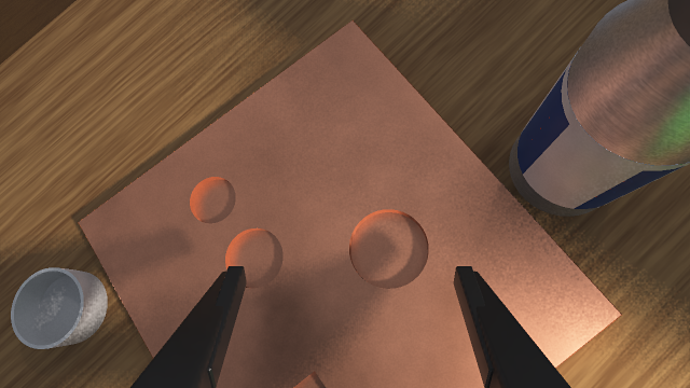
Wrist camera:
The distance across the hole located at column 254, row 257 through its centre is 2.6cm.
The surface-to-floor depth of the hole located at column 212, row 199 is 0.5cm.
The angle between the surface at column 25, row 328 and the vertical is 1°.
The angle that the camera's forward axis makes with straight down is 16°.
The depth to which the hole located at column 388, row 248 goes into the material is 0.6cm.
